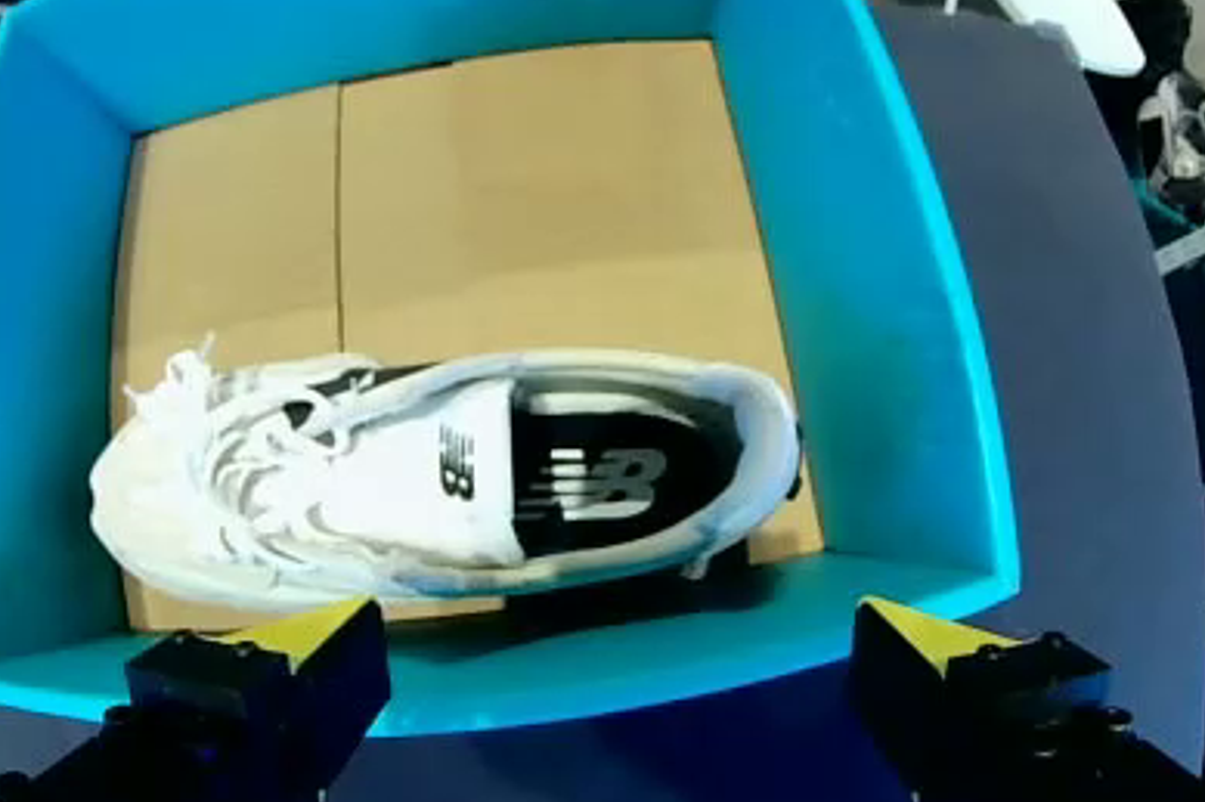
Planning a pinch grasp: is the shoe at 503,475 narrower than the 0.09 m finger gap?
yes
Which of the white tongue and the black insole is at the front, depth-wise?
The white tongue is nearer.
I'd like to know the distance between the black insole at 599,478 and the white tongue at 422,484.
roughly 0.08 m
